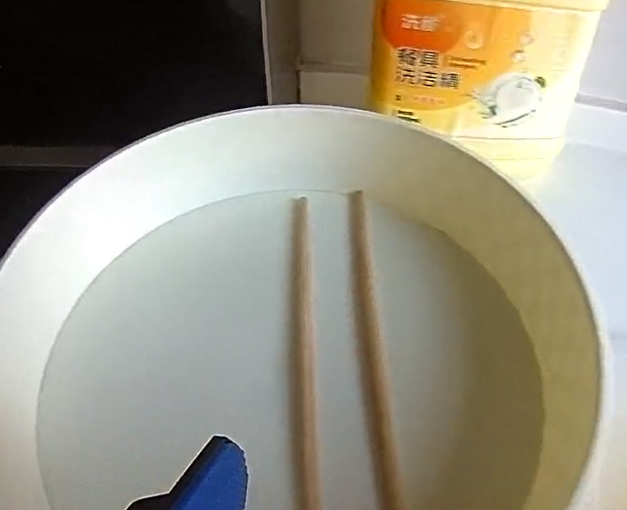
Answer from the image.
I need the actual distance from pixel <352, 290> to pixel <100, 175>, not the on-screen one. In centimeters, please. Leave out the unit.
15.6
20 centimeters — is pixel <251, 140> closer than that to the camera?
no
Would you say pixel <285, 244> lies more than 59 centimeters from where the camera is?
no
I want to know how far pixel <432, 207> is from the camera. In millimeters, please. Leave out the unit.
315
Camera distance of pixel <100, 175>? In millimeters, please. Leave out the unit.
296
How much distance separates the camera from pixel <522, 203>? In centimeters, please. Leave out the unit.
25.9
